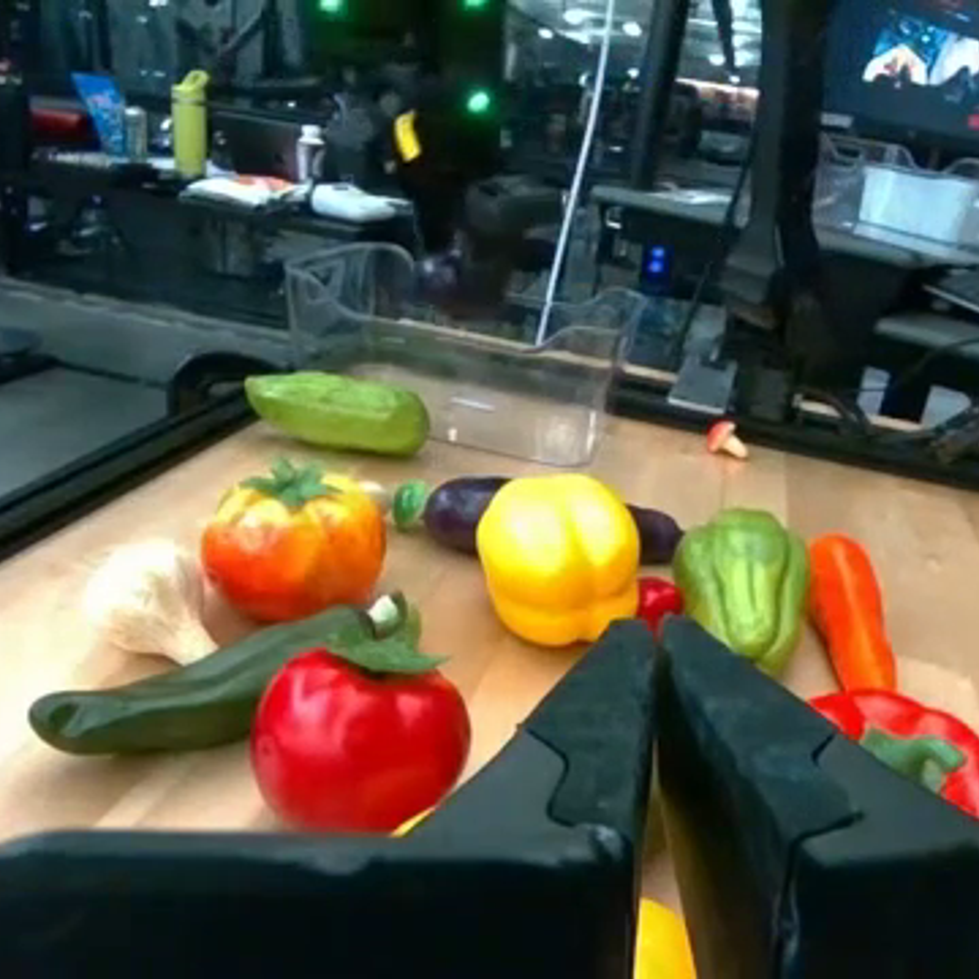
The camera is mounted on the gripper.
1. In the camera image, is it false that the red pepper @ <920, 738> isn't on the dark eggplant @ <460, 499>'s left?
No
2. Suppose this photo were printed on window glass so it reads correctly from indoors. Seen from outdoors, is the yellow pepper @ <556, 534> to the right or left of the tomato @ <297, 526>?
Left
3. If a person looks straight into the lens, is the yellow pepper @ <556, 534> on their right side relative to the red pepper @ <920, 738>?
Yes
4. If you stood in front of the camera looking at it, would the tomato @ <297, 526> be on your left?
No
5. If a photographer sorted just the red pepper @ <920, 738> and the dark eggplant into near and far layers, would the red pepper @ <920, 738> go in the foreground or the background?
The foreground
